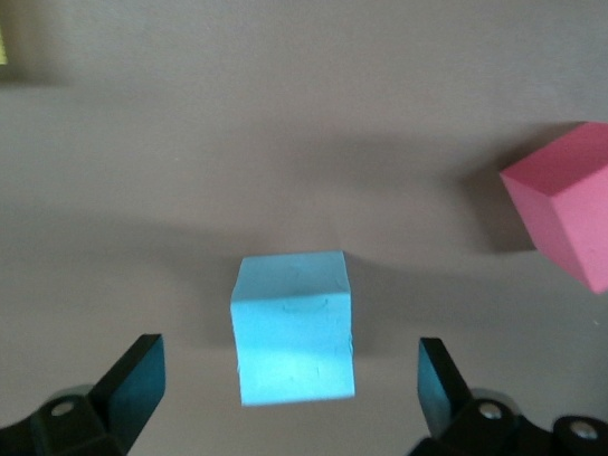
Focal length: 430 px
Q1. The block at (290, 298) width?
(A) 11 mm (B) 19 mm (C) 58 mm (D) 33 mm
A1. (C)

